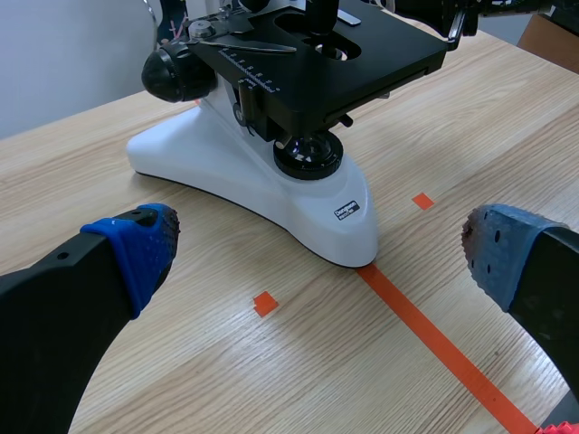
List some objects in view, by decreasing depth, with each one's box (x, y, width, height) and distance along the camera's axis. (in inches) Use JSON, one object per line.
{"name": "cardboard box", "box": [517, 15, 62, 58], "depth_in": 29.7}
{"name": "orange tape", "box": [413, 193, 21, 18], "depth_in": 16.0}
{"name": "orange tape", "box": [254, 291, 25, 26], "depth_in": 12.8}
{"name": "orange tape", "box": [357, 264, 180, 170], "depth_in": 11.0}

